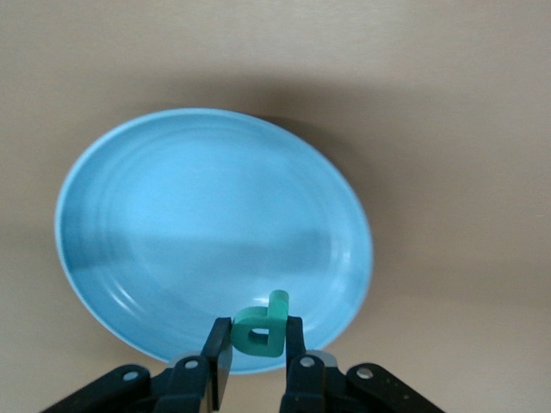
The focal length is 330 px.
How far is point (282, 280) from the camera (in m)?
0.236
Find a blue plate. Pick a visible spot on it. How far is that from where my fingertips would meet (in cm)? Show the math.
Where the fingertips would meet: at (257, 336), depth ≈ 16.4 cm
Blue plate: at (172, 233), depth ≈ 22.4 cm
Forward = object depth - fingertip depth = 22.4 - 16.4 = 6.0 cm
Right of the fingertips ≈ -6.1 cm
Down from the fingertips ≈ -4.7 cm
Total distance = sqrt(forward^2 + right^2 + down^2) = sqrt(6.0^2 + (-6.1)^2 + (-4.7)^2) = 9.8 cm
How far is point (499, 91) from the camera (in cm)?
18.4
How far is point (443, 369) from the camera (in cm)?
28.1
